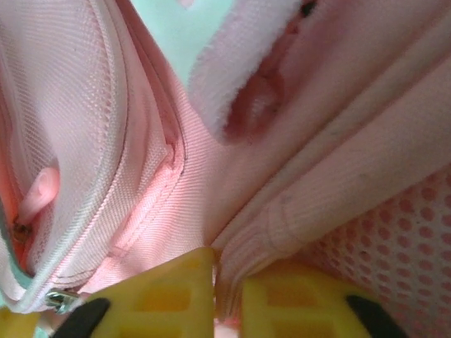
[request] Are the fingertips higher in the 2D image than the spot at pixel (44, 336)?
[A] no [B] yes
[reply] B
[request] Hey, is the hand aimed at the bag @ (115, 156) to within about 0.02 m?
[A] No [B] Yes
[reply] A
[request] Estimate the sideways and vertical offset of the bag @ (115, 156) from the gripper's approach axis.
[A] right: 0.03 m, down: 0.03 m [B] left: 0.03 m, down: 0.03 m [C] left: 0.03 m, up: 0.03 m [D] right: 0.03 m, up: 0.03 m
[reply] C
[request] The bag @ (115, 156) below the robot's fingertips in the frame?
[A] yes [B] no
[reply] B
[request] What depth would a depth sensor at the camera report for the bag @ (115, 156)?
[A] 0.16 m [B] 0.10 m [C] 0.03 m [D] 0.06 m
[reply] B
